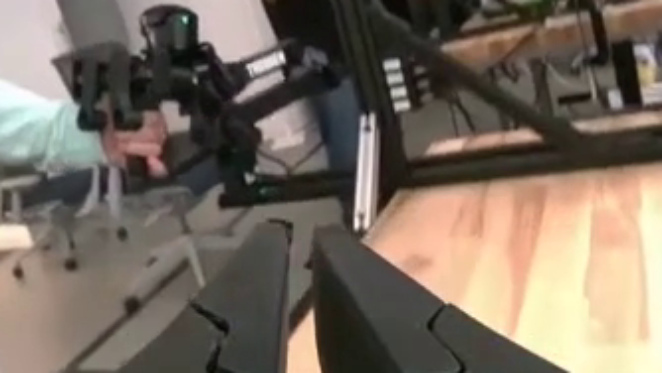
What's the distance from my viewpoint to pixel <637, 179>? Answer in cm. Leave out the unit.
70.8

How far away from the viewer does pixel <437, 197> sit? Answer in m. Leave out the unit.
0.805

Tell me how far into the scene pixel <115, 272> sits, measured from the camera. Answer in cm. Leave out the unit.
339.6

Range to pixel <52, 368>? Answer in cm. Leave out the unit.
255.6

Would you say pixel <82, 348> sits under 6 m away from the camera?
Yep

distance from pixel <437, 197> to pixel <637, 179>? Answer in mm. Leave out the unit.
213

